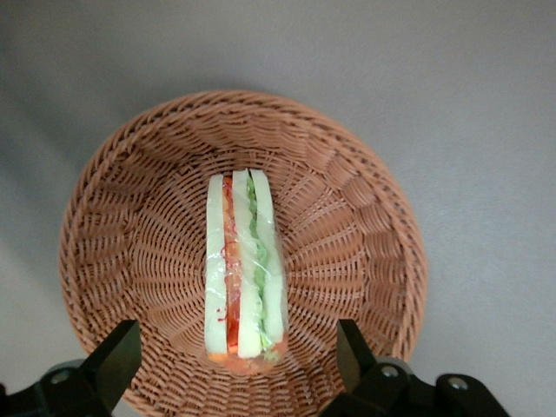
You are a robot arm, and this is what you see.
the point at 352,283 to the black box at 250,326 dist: not in view
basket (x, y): 104,226
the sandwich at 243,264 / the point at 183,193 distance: 11.5 centimeters
